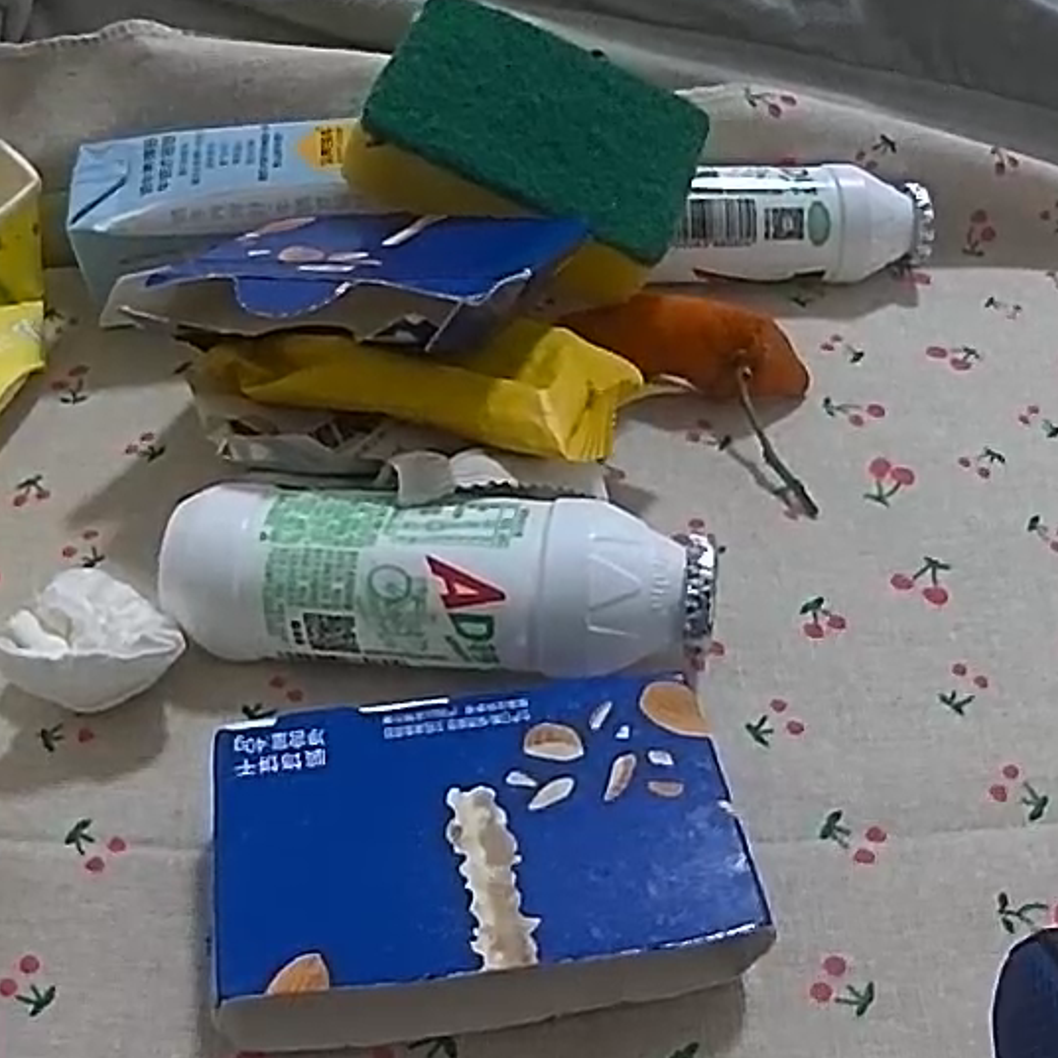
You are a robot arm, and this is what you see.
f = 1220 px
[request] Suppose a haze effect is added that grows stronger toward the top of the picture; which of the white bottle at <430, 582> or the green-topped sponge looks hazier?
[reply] the green-topped sponge
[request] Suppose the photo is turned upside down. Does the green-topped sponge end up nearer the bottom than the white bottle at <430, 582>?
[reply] yes
